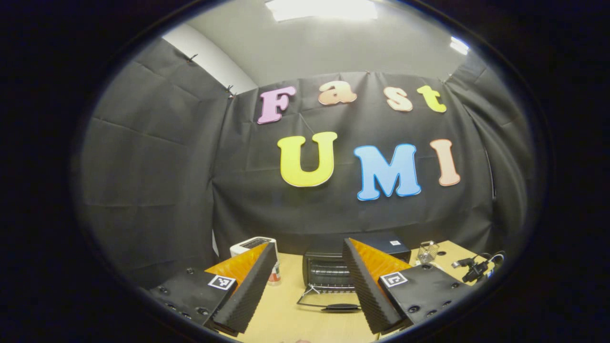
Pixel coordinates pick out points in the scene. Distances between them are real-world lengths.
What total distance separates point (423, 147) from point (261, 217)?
3.554 ft

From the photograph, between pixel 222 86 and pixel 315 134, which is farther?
pixel 222 86

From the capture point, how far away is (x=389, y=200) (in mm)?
694

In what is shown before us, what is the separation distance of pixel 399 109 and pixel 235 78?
7.578 feet

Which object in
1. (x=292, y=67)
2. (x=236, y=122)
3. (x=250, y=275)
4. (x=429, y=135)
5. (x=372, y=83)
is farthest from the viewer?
(x=292, y=67)

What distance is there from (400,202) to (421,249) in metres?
0.322

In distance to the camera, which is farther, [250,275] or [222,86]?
[222,86]

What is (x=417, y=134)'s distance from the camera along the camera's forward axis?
71.6 centimetres

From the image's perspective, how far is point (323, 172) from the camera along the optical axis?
0.803m

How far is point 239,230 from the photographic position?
883mm

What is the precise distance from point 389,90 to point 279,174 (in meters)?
1.012

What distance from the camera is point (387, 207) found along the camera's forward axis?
27.11 inches

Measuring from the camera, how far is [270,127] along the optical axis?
979mm

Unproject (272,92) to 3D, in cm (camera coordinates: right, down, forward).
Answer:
(-27.0, -76.6, 106.4)

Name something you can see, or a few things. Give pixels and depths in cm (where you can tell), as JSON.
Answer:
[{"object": "small bottle", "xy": [274, 276], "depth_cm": 44.0}, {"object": "white toaster", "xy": [250, 245]}, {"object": "handle", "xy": [340, 307]}, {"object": "black electric oven", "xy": [329, 269], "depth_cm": 42.5}]

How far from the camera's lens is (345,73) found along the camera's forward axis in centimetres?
93.2

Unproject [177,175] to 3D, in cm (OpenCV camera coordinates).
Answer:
(-73.5, 0.5, 65.4)

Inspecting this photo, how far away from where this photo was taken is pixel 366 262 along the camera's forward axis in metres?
0.094
